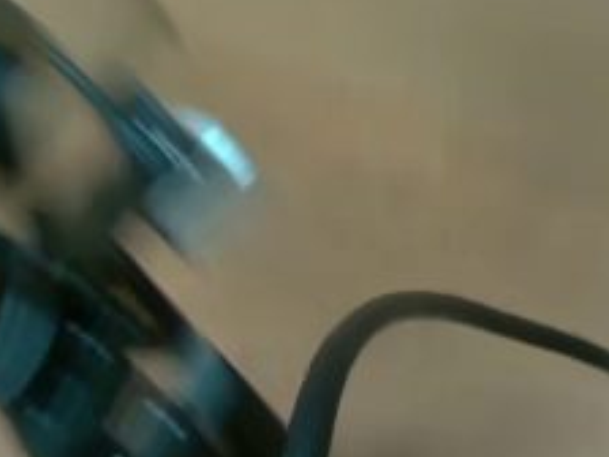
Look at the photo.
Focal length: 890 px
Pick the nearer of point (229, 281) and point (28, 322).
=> point (28, 322)
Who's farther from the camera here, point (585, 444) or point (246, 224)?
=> point (246, 224)
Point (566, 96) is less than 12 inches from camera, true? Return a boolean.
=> False
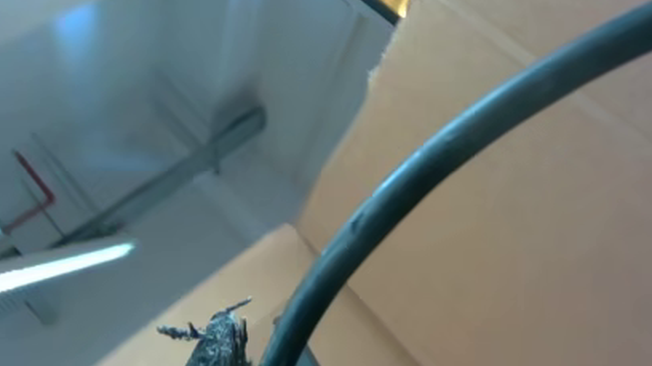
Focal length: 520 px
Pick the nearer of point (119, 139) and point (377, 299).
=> point (377, 299)
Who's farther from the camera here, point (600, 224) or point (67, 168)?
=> point (67, 168)
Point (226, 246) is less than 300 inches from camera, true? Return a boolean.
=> True
